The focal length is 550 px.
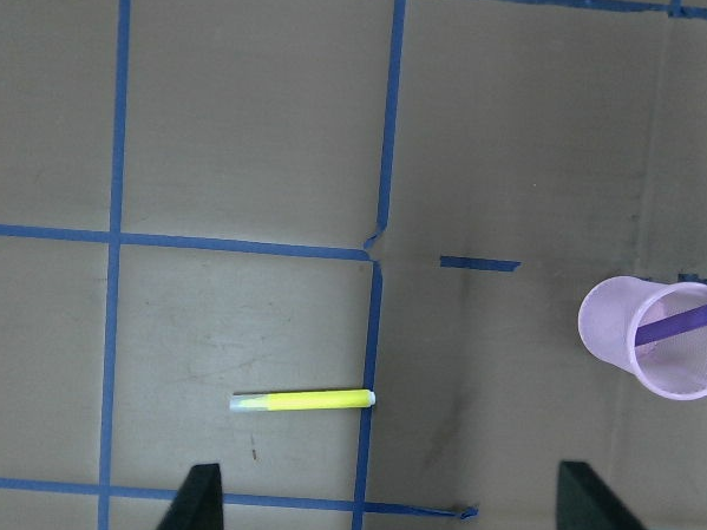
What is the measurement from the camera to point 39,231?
0.490 metres

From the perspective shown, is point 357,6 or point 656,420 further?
point 656,420

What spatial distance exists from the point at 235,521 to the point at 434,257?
1.023 feet

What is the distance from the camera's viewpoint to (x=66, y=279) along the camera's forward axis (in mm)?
494

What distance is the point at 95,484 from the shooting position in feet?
1.671

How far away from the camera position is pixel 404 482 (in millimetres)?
516

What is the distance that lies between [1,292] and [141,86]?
225 mm

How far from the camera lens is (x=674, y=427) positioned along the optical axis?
52.0 cm

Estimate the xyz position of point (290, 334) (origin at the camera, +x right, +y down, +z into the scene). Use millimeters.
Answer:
(-58, 64, 503)

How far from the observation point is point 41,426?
0.504 meters

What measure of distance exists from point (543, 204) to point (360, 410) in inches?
9.99

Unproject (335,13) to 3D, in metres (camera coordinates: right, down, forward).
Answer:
(-0.016, -0.222, 0.482)

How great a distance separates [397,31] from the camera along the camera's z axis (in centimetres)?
48.5

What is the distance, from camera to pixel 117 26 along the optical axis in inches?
18.82

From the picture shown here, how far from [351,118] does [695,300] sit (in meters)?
0.322

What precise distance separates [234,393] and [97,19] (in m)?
0.354

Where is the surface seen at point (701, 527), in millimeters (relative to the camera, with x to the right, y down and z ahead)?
(340, 256, 528)

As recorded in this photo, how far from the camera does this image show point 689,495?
0.525 metres

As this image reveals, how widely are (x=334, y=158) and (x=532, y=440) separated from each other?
1.060 feet

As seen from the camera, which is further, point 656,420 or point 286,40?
point 656,420

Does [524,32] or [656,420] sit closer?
[524,32]
